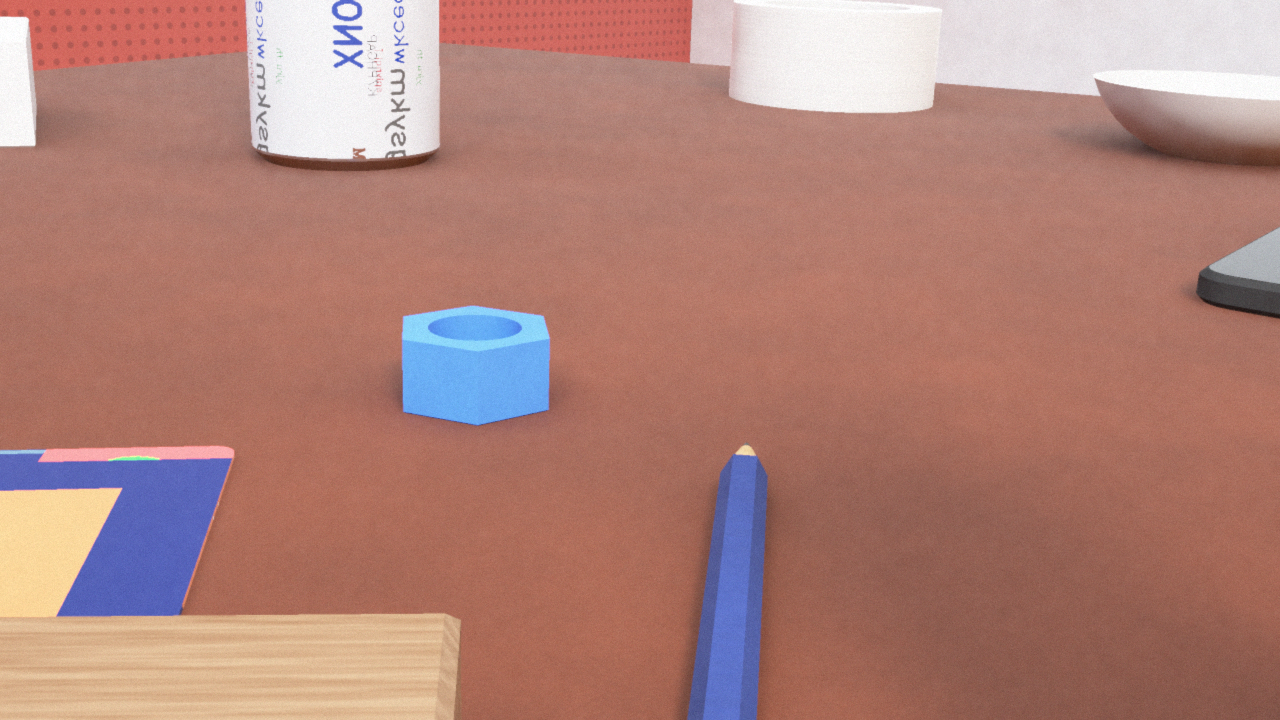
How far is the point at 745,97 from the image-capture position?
710 millimetres

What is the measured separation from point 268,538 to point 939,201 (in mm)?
317

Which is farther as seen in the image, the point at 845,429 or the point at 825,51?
the point at 825,51

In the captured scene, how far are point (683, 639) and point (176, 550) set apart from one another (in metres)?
0.07

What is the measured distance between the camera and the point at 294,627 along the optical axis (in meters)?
0.13

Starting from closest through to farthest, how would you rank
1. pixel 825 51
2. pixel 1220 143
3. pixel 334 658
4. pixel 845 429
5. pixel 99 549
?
pixel 334 658 → pixel 99 549 → pixel 845 429 → pixel 1220 143 → pixel 825 51

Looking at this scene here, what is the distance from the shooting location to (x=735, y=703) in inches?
5.74

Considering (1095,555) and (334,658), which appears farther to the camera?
(1095,555)

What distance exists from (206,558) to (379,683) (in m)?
0.08

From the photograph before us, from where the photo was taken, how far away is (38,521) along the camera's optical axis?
197 millimetres

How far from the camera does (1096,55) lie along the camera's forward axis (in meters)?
3.70

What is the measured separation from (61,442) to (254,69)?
27.6cm

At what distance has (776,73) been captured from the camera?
69.1 centimetres

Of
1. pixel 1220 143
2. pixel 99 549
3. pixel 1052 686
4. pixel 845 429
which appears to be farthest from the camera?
pixel 1220 143

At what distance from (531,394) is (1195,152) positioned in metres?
0.41

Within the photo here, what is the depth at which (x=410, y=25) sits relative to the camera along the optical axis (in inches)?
18.60

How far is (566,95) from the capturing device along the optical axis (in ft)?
2.33

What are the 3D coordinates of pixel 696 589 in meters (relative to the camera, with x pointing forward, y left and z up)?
(0.186, -0.007, -0.030)

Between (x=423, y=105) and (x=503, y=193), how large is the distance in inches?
2.32

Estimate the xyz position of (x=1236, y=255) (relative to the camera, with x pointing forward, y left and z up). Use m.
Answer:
(0.360, -0.153, 0.027)

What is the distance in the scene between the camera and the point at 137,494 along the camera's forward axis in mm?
207

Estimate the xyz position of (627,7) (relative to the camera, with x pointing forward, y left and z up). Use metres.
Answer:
(4.312, 0.038, 1.085)
